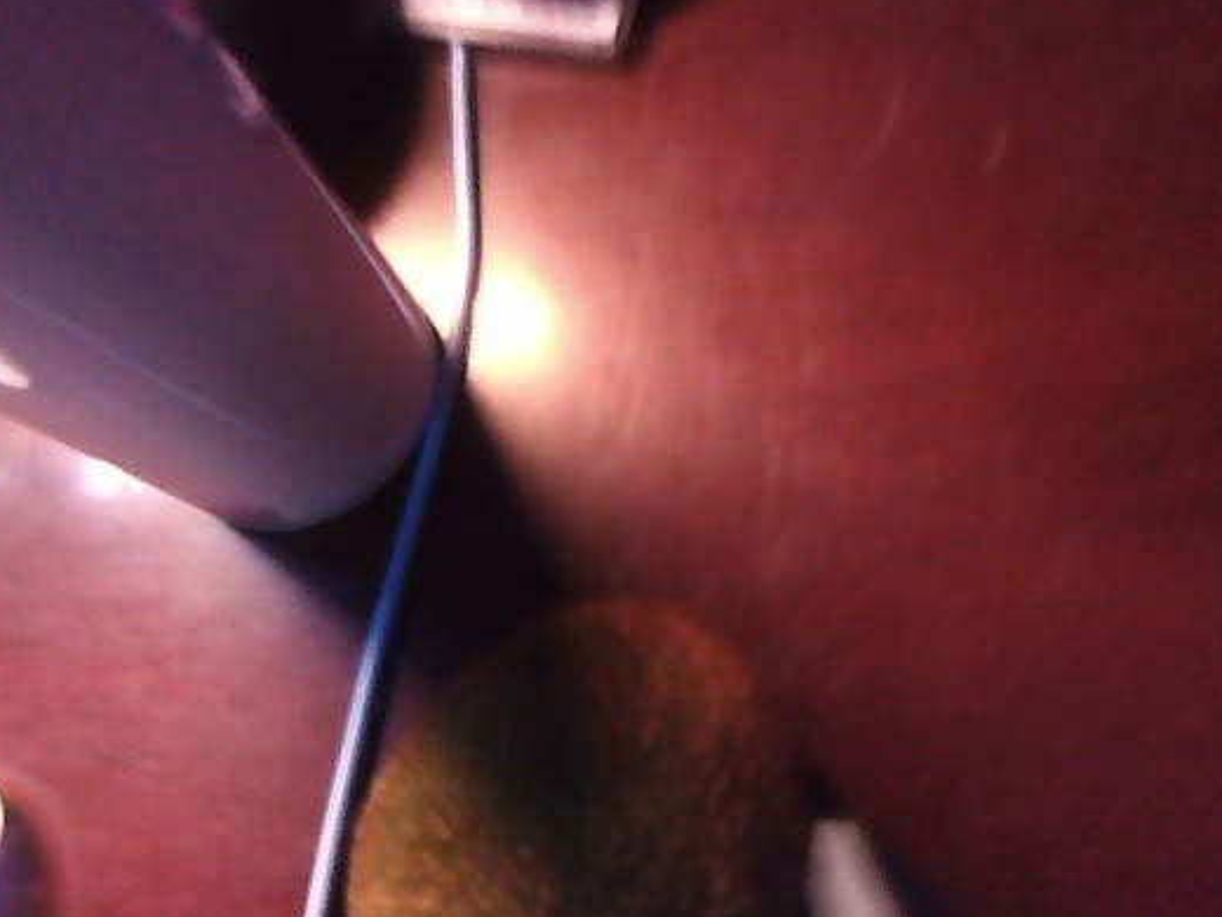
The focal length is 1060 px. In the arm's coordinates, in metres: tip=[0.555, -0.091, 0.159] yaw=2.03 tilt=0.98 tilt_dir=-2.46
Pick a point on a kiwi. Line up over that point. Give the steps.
Kiwi: pixel (569, 791)
Going straight down, the gripper lands at: (564, 858)
Offset right in the image ≈ 0.000 m
Offset up in the image ≈ 0.008 m
Image right, in the arm's axes = (cos(yaw), sin(yaw)) = (cos(2.03), sin(2.03)) = (-0.443, 0.896)
Image up, in the arm's axes = (-sin(yaw), cos(yaw)) = (-0.896, -0.443)
Move = offset right × image right + offset up × image up = 0.000 × (-0.443, 0.896) + 0.008 × (-0.896, -0.443) = (-0.007, -0.004) m
New position = tip + move = (0.555, -0.091) + (-0.007, -0.004) = (0.548, -0.095) m
Distance to move = √((-0.007)² + (-0.004)²) = 0.008 m
Lined up before moving (within 0.02 m)? 0.008 < 0.02, so yes
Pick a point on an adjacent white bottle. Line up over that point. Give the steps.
Adjacent white bottle: pixel (55, 193)
Going straight down, the gripper lands at: (564, 858)
Offset right in the image ≈ -0.044 m
Offset up in the image ≈ 0.066 m
Image right, in the arm's axes = (cos(yaw), sin(yaw)) = (cos(2.03), sin(2.03)) = (-0.443, 0.896)
Image up, in the arm's axes = (-sin(yaw), cos(yaw)) = (-0.896, -0.443)
Move = offset right × image right + offset up × image up = -0.044 × (-0.443, 0.896) + 0.066 × (-0.896, -0.443) = (-0.040, -0.069) m
New position = tip + move = (0.555, -0.091) + (-0.040, -0.069) = (0.515, -0.160) m
Distance to move = √((-0.040)² + (-0.069)²) = 0.080 m
Lined up before moving (within 0.02 m)? 0.080 ≥ 0.02, so no
